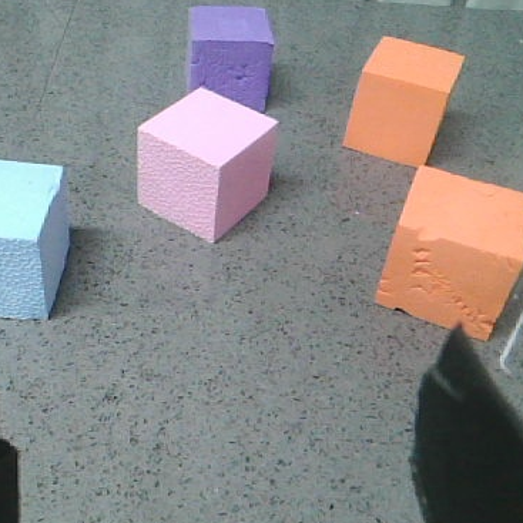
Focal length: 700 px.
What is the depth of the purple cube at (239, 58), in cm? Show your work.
Real size ≈ 6.0 cm
Endpoints: (189, 56), (271, 60)
Size in pixels = √((271 - 189)² + (60 - 56)²) = 82 px
Distance = focal length · real size / size in pixels = 700 · 6.0 / 82 = 51.2 cm
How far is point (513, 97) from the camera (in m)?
0.58
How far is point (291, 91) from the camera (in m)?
0.56
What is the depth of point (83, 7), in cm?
65.7
